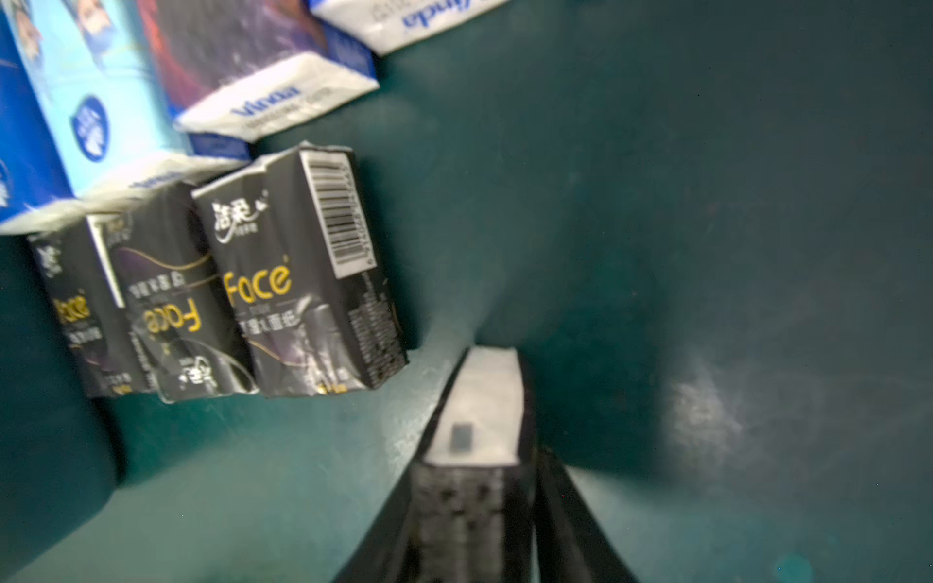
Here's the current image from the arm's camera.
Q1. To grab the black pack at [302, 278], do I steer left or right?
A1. left

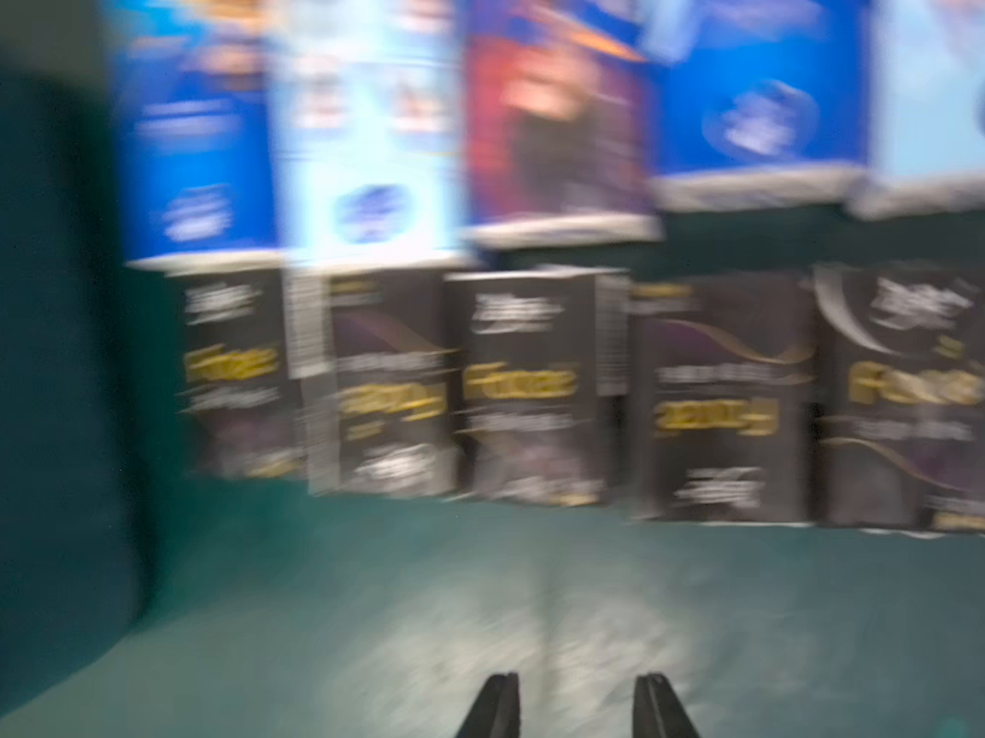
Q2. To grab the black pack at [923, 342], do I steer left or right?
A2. right

